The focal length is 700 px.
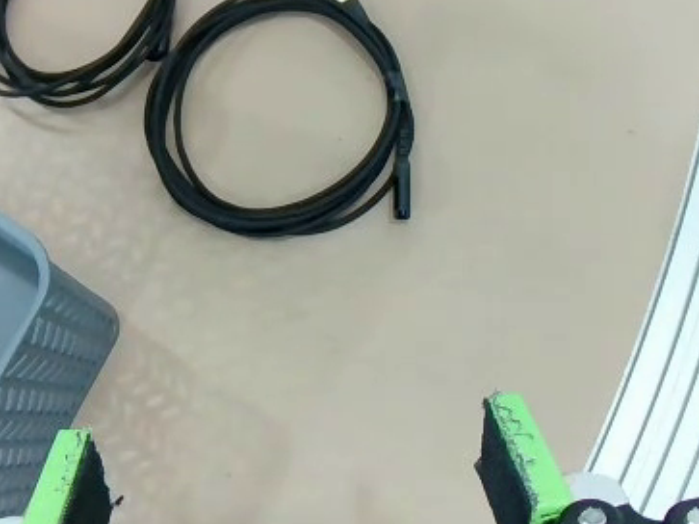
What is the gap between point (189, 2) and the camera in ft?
1.469

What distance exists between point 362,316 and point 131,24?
0.789ft

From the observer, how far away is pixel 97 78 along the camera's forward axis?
16.95 inches

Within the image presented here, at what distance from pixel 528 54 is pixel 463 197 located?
0.111m

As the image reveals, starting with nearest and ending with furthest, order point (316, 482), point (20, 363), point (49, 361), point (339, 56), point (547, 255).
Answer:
point (20, 363)
point (49, 361)
point (316, 482)
point (547, 255)
point (339, 56)

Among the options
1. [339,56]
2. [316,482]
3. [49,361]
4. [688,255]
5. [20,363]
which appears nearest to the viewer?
[20,363]

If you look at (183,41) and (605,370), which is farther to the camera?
(183,41)

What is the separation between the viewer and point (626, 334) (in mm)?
398

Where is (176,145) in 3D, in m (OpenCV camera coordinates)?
(-0.108, -0.073, 0.423)

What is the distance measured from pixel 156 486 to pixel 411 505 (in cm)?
14.5

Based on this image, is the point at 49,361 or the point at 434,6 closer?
the point at 49,361

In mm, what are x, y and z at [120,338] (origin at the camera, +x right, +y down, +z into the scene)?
(-136, 47, 399)

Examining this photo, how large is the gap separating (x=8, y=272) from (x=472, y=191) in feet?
0.966

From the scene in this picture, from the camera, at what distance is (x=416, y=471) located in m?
0.382

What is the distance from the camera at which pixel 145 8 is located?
42.5 cm

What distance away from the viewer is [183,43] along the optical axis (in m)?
0.425

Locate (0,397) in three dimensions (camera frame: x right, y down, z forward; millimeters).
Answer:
(-153, 63, 280)

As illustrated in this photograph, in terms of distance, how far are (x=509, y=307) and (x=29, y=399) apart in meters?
0.268

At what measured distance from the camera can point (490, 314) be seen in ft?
1.315

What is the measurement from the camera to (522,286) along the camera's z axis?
0.404 meters

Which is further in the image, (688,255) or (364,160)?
(688,255)

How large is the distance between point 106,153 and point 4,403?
0.194 metres

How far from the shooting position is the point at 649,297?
0.403 meters
